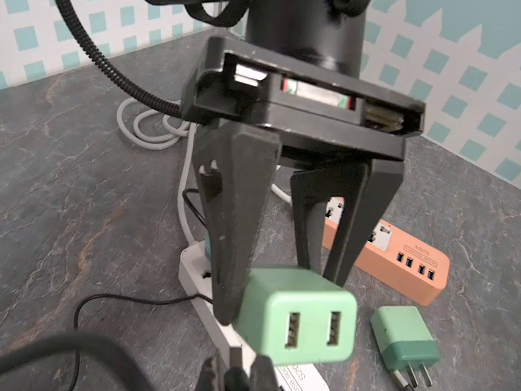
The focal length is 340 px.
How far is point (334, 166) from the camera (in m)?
0.160
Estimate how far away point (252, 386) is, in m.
0.082
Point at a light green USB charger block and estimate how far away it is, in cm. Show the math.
Position in the image: (295, 322)
Edges: (238, 316), (355, 316)
Size in the image = 355 - 238 = 117 px
True size ≈ 4.5 cm
Depth = focal length * true size / size in the image = 340 * 4.5 / 117 = 13.1 cm
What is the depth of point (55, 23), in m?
0.538
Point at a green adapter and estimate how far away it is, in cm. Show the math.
Position in the image: (404, 339)
Edges: (382, 354), (431, 336)
Size in the image = sqrt((431 - 382)^2 + (354 - 336)^2) = 52 px
True size ≈ 4.5 cm
Depth = focal length * true size / size in the image = 340 * 4.5 / 52 = 29.4 cm
